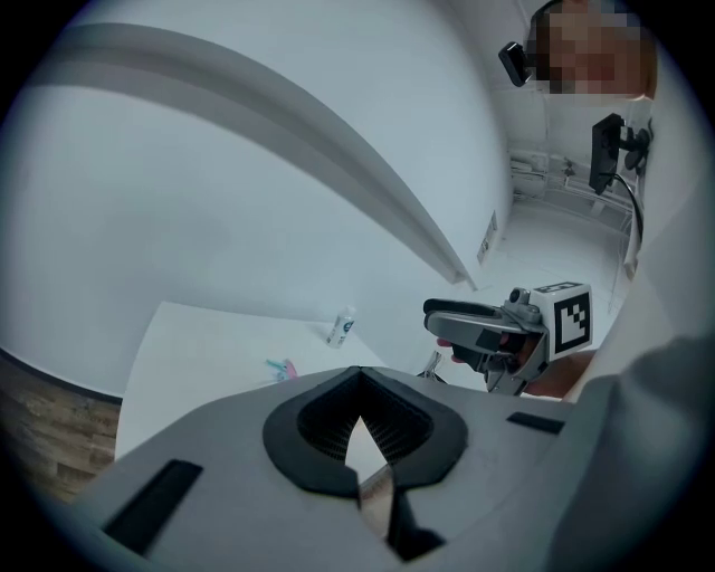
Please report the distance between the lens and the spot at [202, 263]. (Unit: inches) 17.5in
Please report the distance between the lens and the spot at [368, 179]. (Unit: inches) 27.0in
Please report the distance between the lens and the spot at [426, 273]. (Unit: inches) 51.0in
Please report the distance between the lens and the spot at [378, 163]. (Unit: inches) 22.2in
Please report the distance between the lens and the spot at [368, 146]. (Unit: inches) 19.0in
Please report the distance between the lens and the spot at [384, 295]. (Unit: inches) 42.6in
